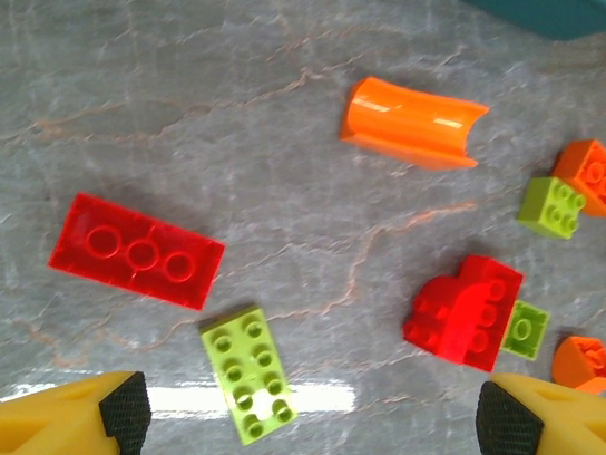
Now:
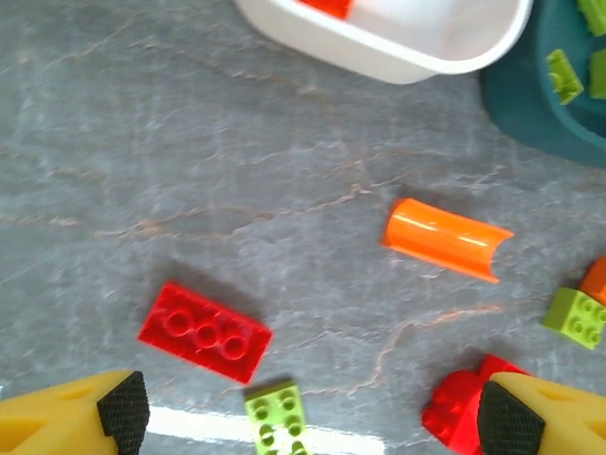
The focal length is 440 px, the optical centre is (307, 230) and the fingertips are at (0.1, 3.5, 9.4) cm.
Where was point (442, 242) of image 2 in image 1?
[411, 127]
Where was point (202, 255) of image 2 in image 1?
[125, 162]
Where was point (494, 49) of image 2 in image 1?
out of view
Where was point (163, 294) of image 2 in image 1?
[77, 209]
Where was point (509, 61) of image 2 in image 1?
out of view
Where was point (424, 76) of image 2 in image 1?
out of view
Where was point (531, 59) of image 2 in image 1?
out of view
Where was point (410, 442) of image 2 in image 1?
[393, 359]
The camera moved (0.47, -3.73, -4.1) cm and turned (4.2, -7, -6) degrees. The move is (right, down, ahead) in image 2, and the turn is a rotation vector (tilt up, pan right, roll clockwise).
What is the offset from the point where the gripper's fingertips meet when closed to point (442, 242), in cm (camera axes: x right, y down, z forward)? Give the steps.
Match in image 1: (411, 127)
Lens distortion: small
Without the rotation = (411, 127) rotated by (-4.2, 7, 6) degrees = (477, 172)
Parallax in y = 172 - 242 = -70 px
Pixels from centre = 172 - 230 = -58 px
Depth = (focal length · move down - pixels from centre · move ahead) / parallax = (440 · (-3.73) - (-58) · (-4.1)) / (-70) = (-1641.2 - 237.8) / (-70) = -1879 / (-70) = 26.8 cm
Right of the camera = (x - centre x) · depth / focal length = (442 - 307) · 26.8 / 440 = 8.2 cm
Down from the camera = (y - centre y) · depth / focal length = (242 - 230) · 26.8 / 440 = 0.7 cm
Offset = (right, down, depth) - fingertips = (8.2, 0.7, 26.8) - (0.1, 3.5, 9.4) = (8.1, -2.8, 17.4) cm
Between the fingers? no
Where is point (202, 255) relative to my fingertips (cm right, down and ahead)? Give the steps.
Match in image 1: (125, 162)
Lens distortion: small
Without the rotation = (125, 162) rotated by (-4.2, 7, 6) degrees = (192, 182)
Parallax in y = 182 - 255 = -73 px
Pixels from centre = 182 - 230 = -48 px
Depth = (focal length · move down - pixels from centre · move ahead) / parallax = (440 · (-3.73) - (-48) · (-4.1)) / (-73) = (-1641.2 - 196.8) / (-73) = -1838 / (-73) = 25.2 cm
Right of the camera = (x - centre x) · depth / focal length = (202 - 307) · 25.2 / 440 = -6.0 cm
Down from the camera = (y - centre y) · depth / focal length = (255 - 230) · 25.2 / 440 = 1.4 cm
Offset = (right, down, depth) - fingertips = (-6.0, 1.4, 25.2) - (0.1, 3.5, 9.4) = (-6.1, -2.1, 15.8) cm
Between the fingers? no
